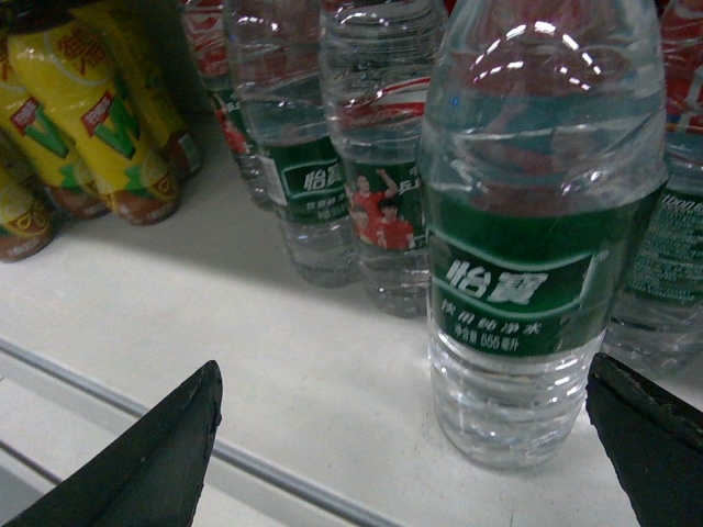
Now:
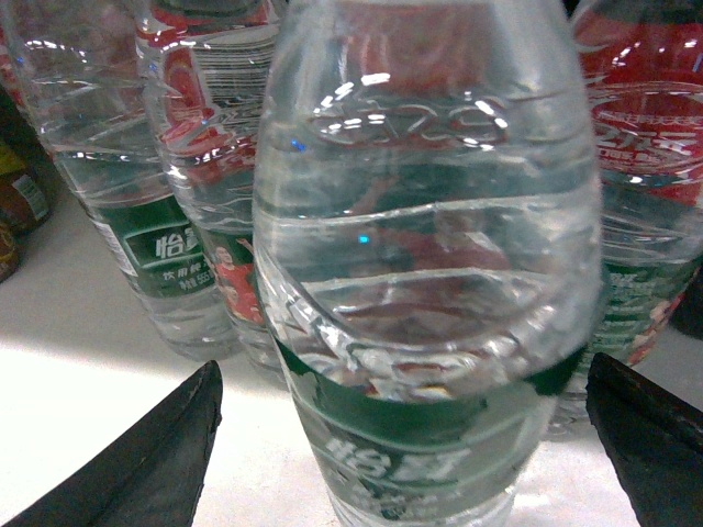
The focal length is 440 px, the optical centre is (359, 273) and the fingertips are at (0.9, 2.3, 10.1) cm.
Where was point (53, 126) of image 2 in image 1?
[244, 80]
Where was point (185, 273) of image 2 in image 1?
[323, 205]
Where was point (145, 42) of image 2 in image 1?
[329, 13]
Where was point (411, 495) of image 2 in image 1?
[500, 321]
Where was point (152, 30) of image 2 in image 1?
[336, 3]
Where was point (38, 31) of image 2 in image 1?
[247, 10]
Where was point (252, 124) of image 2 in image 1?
[400, 77]
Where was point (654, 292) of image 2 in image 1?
out of view
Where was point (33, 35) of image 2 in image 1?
[243, 14]
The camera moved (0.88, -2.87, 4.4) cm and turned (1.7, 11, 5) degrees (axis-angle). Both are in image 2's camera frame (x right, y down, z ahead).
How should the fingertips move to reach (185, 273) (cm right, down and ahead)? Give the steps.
In image 1: (323, 205)
Lens distortion: small
Corrected for the turn = (323, 205) rotated by (-1.7, -11, -5) degrees = (230, 223)
Parallax in y = 223 - 273 = -50 px
Pixels from centre = 223 - 273 = -50 px
Depth = (focal length × move down - pixels from centre × move ahead) / parallax = (440 × (-2.87) - (-50) × 4.4) / (-50) = (-1262.8 - (-220)) / (-50) = -1042.8 / (-50) = 20.9 cm
Right of the camera = (x - centre x) × depth / focal length = (185 - 359) × 20.9 / 440 = -8.3 cm
Down from the camera = (y - centre y) × depth / focal length = (273 - 273) × 20.9 / 440 = 0.0 cm
From the fingertips = (right, down, depth) - fingertips = (-8.3, 0.0, 20.9) - (0.9, 2.3, 10.1) = (-9.2, -2.3, 10.8) cm
Between the fingers? no
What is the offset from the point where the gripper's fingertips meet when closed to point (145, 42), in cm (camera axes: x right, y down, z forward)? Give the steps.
In image 1: (329, 13)
Lens distortion: small
Corrected for the turn = (329, 13) rotated by (-1.7, -11, -5) degrees = (220, 28)
Parallax in x = 220 - 145 = 75 px
Pixels from centre = 220 - 359 = -139 px
Depth = (focal length × move right - pixels from centre × move ahead) / parallax = (440 × 0.88 - (-139) × 4.4) / 75 = (387.2 - (-611.6)) / 75 = 998.8 / 75 = 13.3 cm
Right of the camera ≈ -6.6 cm
Down from the camera ≈ -7.1 cm
From the fingertips = (right, down, depth) - fingertips = (-6.6, -7.1, 13.3) - (0.9, 2.3, 10.1) = (-7.5, -9.4, 3.2) cm
Between the fingers? no
